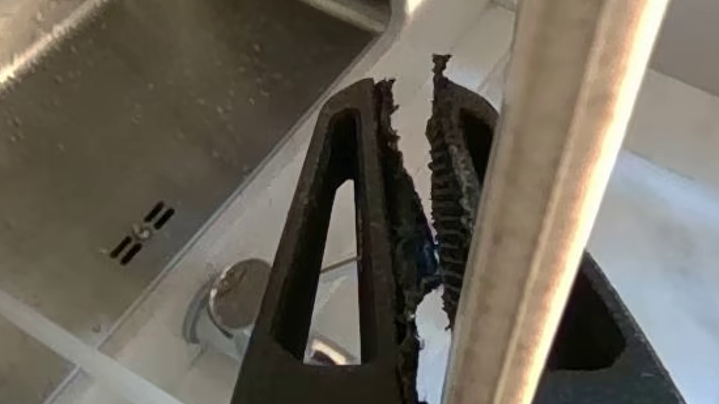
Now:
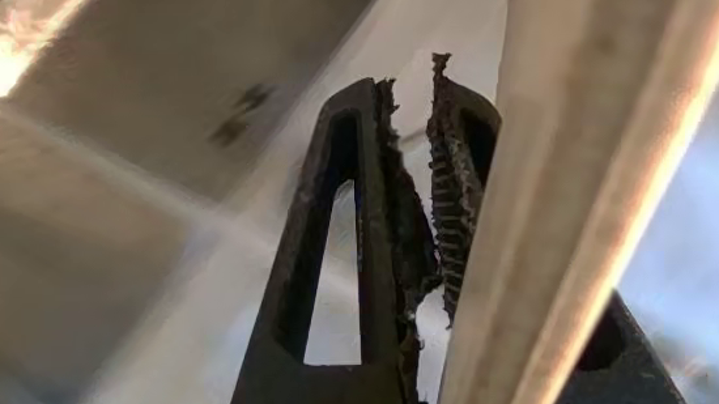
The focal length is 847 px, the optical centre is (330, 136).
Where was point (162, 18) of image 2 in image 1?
[73, 122]
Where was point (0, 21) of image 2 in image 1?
out of view
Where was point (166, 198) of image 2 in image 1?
[48, 317]
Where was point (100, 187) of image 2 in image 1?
out of view
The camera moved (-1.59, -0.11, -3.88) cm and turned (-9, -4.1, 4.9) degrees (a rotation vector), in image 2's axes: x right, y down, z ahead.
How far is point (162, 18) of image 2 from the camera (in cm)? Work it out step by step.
In image 1: (73, 122)
Lens distortion: small
With the camera's turn undone = (73, 122) rotated by (9, 4.1, -4.9) degrees = (129, 9)
Shift in x = 129 − 162 = -33 px
Pixels from centre = 129 − 330 = -201 px
Depth = (focal length × move right − pixels from centre × move ahead) / shift = (847 × (-1.59) − (-201) × (-3.88)) / (-33) = (-1346.73 − 779.88) / (-33) = -2126.61 / (-33) = 64.4 cm
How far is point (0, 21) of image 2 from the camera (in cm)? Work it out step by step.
In image 1: out of view, so can't triangulate
Depth ≈ 59.2 cm
